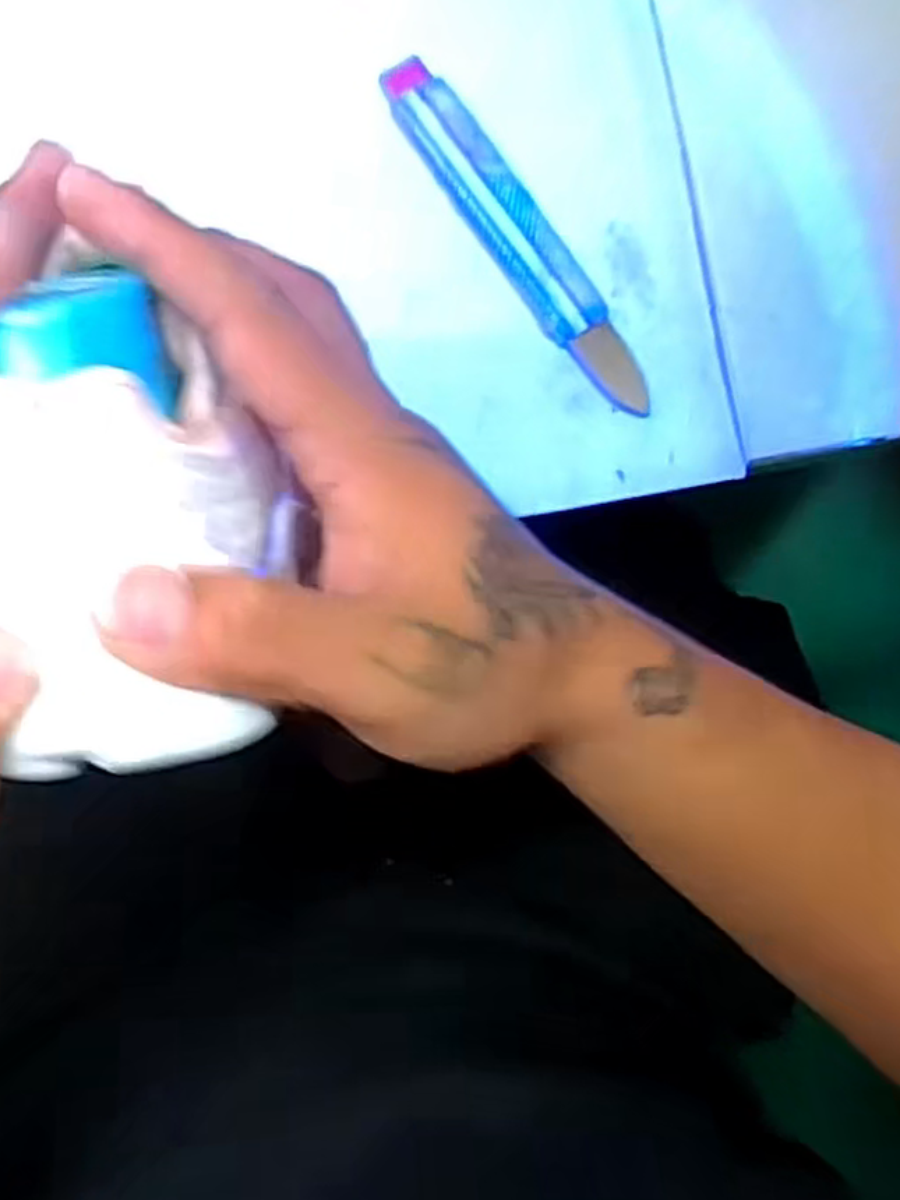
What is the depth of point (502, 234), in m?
0.394
